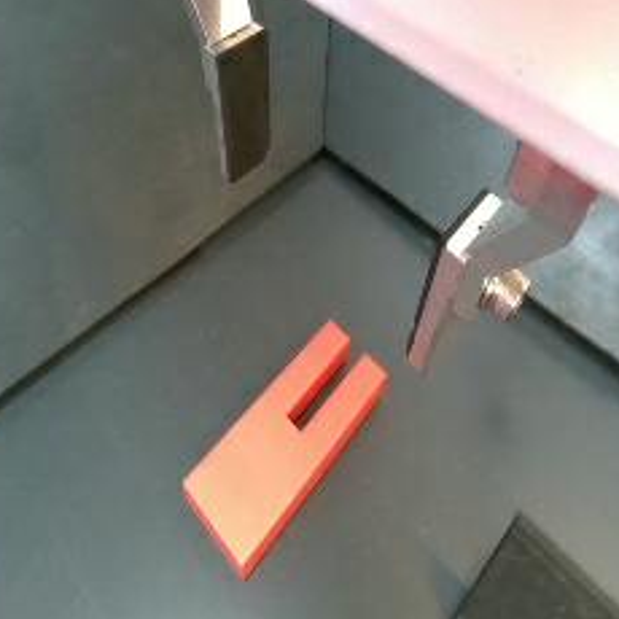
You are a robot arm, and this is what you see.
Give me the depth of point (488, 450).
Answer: roughly 21.7 centimetres
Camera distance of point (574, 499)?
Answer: roughly 20.7 centimetres
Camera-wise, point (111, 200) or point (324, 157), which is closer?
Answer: point (111, 200)
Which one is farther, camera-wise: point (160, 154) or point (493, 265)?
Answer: point (160, 154)
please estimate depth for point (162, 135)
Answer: roughly 25.4 centimetres
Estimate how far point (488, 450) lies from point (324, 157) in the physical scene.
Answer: roughly 20.4 centimetres
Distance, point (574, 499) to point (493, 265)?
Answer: roughly 15.6 centimetres
